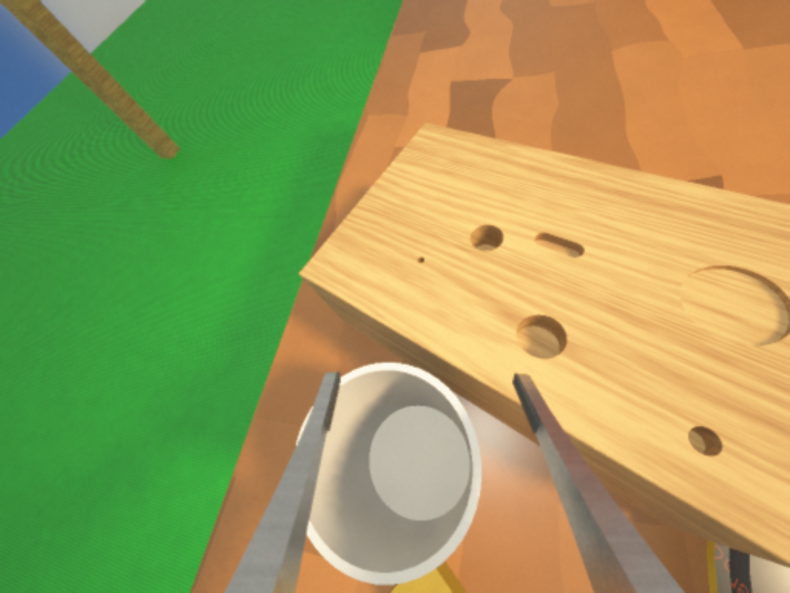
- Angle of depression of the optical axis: 60°
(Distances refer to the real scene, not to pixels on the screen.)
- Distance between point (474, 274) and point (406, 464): 0.12 m
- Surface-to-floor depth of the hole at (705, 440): 0.01 m
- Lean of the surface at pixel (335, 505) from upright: 0°
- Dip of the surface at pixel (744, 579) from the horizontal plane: 24°
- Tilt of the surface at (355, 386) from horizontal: 89°
